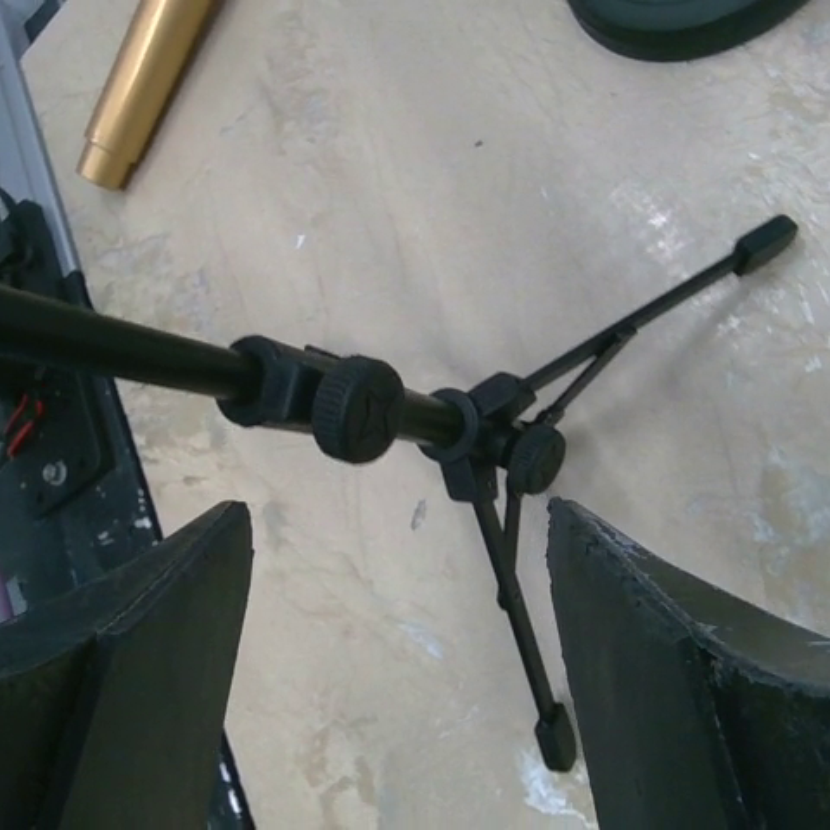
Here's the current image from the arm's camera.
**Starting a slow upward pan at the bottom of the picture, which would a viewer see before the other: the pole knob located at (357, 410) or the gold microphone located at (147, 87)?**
The pole knob

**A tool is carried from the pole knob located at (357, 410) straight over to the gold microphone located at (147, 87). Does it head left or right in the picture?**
Left

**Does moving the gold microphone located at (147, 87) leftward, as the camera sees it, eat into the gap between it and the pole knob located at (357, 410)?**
No

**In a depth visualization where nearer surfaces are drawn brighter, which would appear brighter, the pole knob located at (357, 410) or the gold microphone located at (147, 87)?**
The pole knob

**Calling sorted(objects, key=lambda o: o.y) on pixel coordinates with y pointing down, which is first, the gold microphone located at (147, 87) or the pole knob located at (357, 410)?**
The gold microphone

